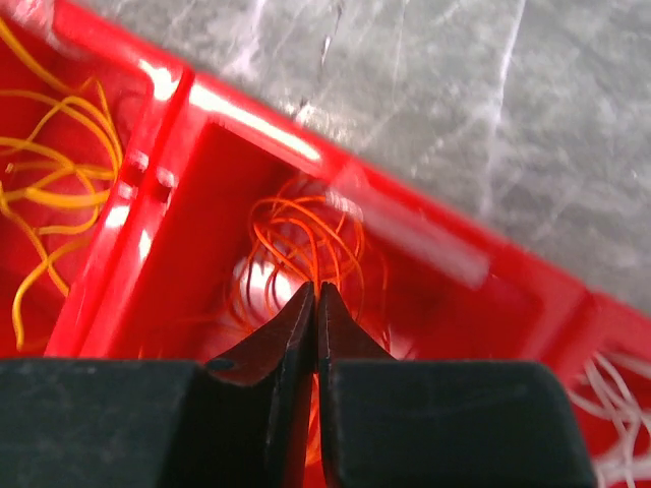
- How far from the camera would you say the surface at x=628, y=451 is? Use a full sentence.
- In this image, the depth of the surface at x=628, y=451 is roughly 16.9 cm.
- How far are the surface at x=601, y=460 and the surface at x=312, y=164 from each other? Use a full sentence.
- From the surface at x=601, y=460 to the surface at x=312, y=164 it is 18.5 cm.
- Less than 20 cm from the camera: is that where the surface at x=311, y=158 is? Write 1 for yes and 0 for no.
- 1
